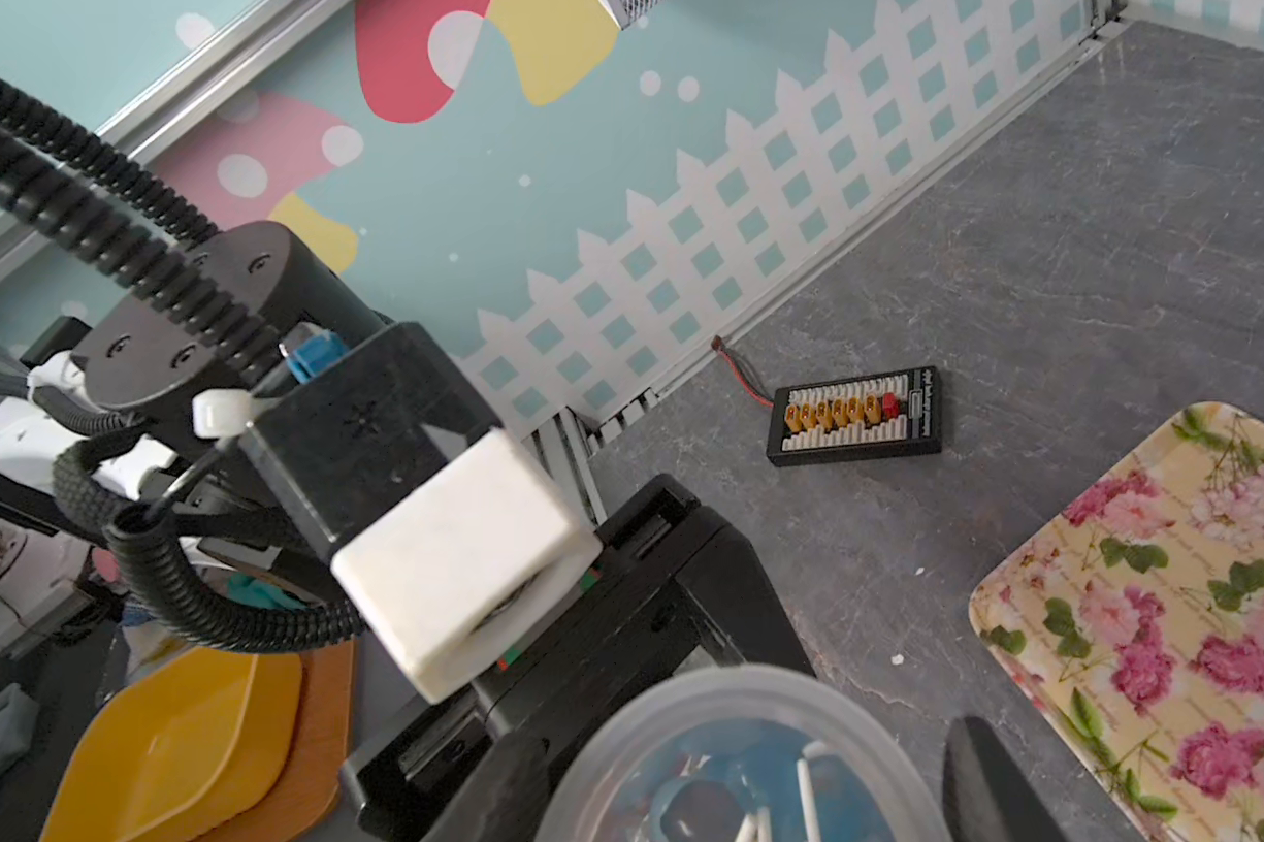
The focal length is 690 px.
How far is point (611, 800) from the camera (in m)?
0.087
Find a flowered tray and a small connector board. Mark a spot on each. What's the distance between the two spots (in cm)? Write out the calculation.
Flowered tray: at (1216, 679), depth ≈ 37.5 cm
Small connector board: at (872, 417), depth ≈ 56.1 cm
Difference in the image plane ≈ 19.4 cm
Depth difference = 56.1 − 37.5 = 18.6 cm
Distance = √(difference in the image plane² + depth difference²) = √(19.4² + 18.6²) = 26.9 cm
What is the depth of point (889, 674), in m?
0.461
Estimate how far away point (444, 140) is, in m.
0.585
